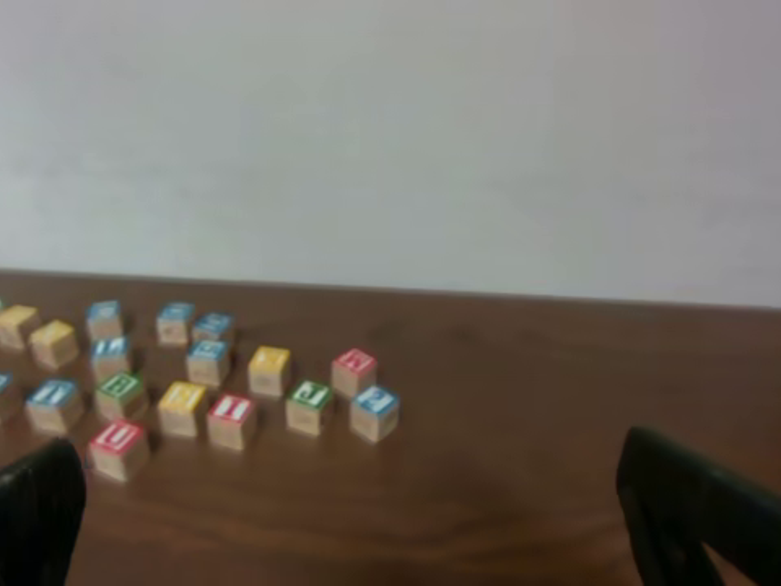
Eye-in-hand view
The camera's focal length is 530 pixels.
Can the hand, opened 1.2 in, get around the block at (119,448)? (yes/no) no
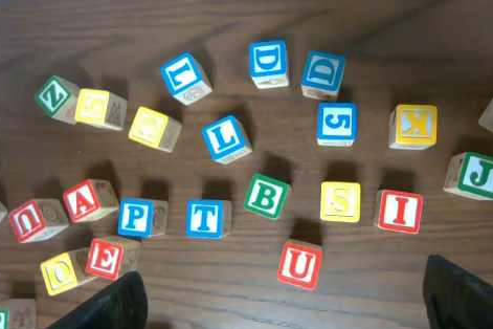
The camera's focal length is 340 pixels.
Can the hand, opened 0.46 in, get around the yellow block at (341,193)? (yes/no) no
